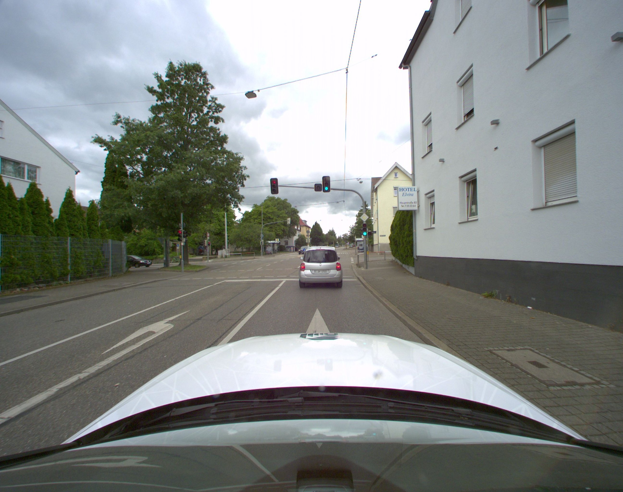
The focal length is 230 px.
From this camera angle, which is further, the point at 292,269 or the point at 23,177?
the point at 23,177

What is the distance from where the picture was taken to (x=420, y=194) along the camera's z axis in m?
9.89

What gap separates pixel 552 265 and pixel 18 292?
1627 cm

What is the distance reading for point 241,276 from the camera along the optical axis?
42.4ft

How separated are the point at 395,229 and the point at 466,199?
5.59 meters

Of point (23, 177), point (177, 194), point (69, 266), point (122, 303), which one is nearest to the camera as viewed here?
point (122, 303)

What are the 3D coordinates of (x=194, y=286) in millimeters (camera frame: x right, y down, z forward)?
(-5178, 1762, 9954)

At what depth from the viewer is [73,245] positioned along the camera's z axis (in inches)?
438

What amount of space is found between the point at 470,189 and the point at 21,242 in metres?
16.3

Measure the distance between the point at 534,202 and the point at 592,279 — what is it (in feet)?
5.90

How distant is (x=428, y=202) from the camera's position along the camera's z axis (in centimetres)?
957

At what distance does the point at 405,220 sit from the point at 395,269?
3.39m

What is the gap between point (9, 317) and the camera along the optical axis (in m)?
6.07

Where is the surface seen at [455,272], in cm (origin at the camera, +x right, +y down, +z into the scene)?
(451, 89, 756)

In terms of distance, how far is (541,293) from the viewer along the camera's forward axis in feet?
15.4

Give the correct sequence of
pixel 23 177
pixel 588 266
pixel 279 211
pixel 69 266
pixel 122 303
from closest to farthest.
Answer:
pixel 588 266
pixel 122 303
pixel 69 266
pixel 23 177
pixel 279 211

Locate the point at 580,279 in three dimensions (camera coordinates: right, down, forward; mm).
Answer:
(4567, 592, 4030)

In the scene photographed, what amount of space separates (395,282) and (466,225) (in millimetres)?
3117

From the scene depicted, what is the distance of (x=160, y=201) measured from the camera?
19.8 meters

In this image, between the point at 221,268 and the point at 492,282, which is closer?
the point at 492,282

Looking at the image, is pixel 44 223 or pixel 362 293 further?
pixel 44 223

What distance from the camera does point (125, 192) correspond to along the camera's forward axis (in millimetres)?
16733

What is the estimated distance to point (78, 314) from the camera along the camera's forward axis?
5.92 metres
